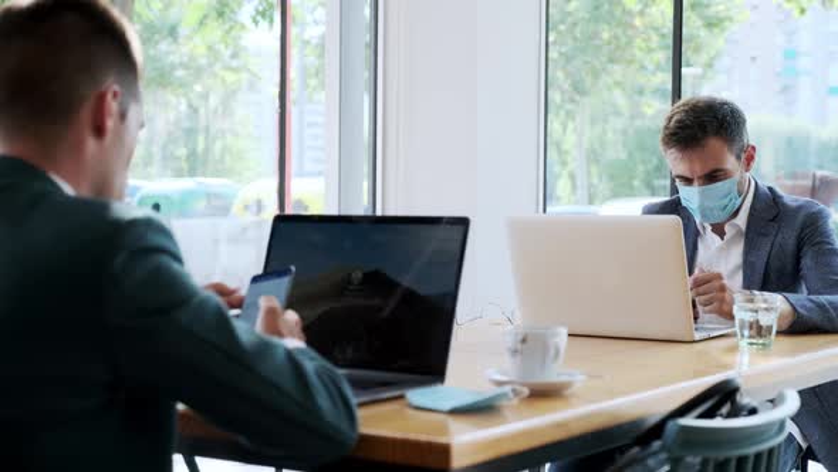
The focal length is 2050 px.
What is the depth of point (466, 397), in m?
2.929
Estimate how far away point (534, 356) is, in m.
3.063
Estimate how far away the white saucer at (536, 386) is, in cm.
304.8
